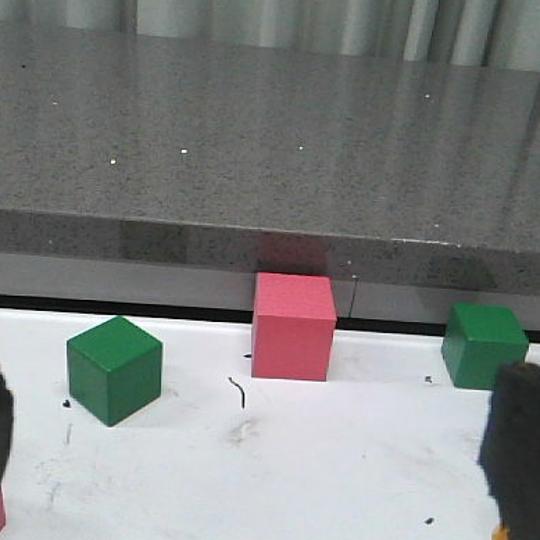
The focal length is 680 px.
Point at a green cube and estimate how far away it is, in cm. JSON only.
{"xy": [485, 344], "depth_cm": 51.9}
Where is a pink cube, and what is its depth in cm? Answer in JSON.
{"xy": [292, 325], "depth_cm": 50.2}
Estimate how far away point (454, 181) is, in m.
0.666
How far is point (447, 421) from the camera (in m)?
0.506
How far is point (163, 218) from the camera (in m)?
0.544
